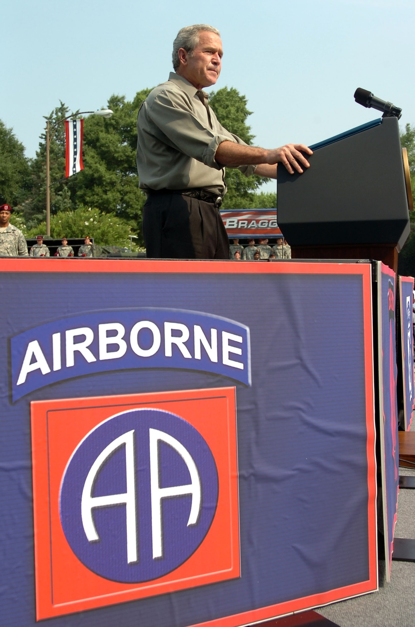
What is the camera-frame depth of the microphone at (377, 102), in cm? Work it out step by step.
Opposite edges: (354, 92), (400, 117)
Actual size across the line of sight ≈ 21.3 cm
Apparent size = √((400 - 354)² + (117 - 92)²) = 52 px
Focal length ≈ 630 px
Depth = focal length · actual size / apparent size = 630 · 21.3 / 52 = 258.1 cm
